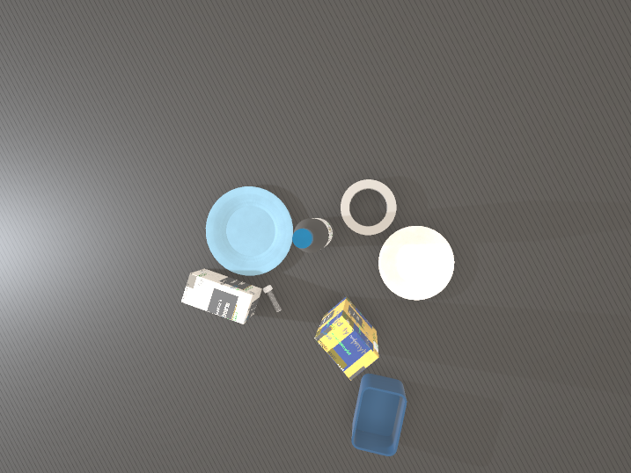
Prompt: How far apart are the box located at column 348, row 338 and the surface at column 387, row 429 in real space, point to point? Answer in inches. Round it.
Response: 12 inches.

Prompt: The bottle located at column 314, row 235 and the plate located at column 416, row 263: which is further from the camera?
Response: The plate.

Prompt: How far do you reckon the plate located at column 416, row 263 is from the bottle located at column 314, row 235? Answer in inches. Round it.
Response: 11 inches.

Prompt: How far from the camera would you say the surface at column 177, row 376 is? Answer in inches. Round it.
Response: 35 inches.

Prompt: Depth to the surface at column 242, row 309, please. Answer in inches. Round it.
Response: 31 inches.

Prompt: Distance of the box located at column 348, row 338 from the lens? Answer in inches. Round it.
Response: 27 inches.

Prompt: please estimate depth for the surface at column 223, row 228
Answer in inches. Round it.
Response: 34 inches.

